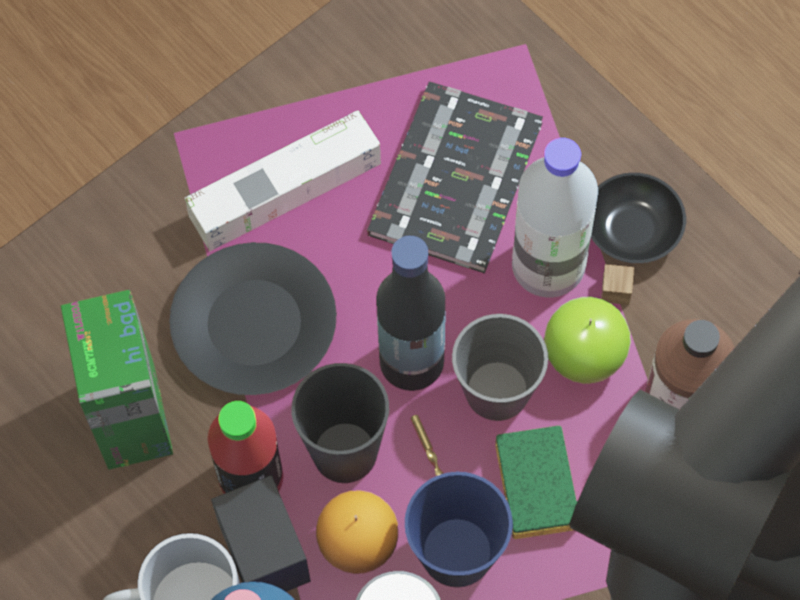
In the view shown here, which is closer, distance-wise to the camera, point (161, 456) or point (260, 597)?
point (260, 597)

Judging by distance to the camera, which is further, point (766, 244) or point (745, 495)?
point (766, 244)

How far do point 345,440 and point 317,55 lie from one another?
0.409 m

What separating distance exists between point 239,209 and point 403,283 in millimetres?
268

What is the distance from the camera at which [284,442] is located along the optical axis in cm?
183.2

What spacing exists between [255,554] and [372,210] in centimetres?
38.1

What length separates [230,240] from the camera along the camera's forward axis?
1.915 meters

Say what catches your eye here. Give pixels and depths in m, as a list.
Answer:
- cup (499, 365): 1.857 m

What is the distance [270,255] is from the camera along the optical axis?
189.6cm

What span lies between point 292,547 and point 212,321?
0.262 m

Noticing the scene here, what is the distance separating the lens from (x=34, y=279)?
190.3 cm

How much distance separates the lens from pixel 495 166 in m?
1.931

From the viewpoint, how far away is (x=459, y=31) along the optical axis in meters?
2.010

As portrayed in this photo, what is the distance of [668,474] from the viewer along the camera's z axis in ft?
3.885

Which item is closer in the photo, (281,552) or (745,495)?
(745,495)

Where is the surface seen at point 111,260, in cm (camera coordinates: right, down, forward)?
(-27.3, -3.7, 191.0)

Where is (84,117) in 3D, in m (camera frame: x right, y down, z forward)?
(-0.467, -0.270, 2.990)

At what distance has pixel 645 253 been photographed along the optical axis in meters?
1.899
